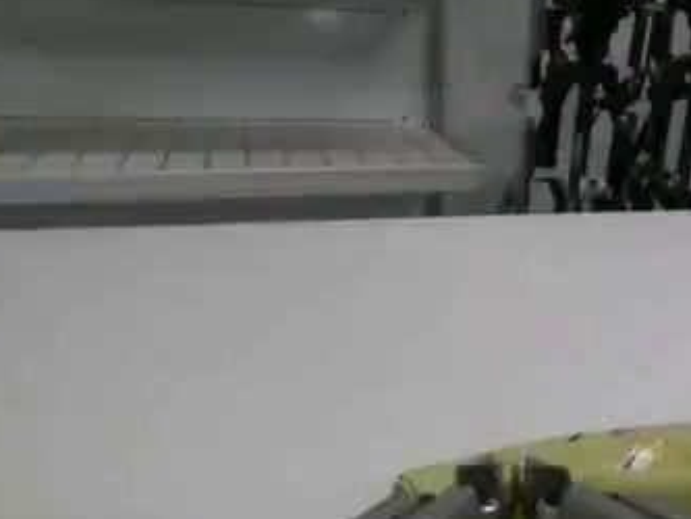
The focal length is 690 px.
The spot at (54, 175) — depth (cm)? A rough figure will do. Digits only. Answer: 100
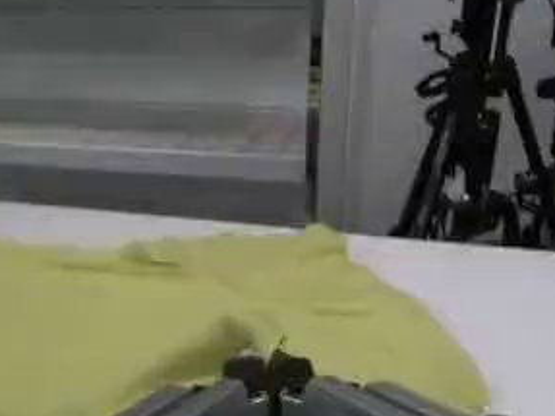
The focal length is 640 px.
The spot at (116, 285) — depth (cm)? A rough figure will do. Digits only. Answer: 45
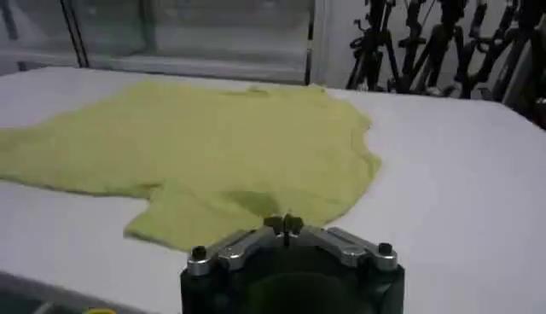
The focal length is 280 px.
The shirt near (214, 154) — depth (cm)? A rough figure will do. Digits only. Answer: 39
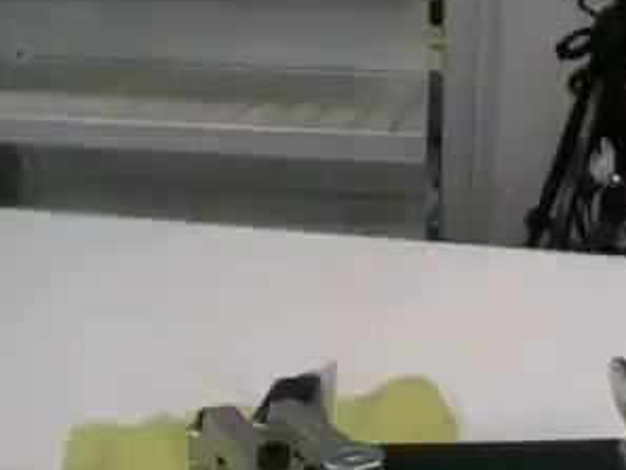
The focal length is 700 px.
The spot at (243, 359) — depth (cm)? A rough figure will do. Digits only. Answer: 36
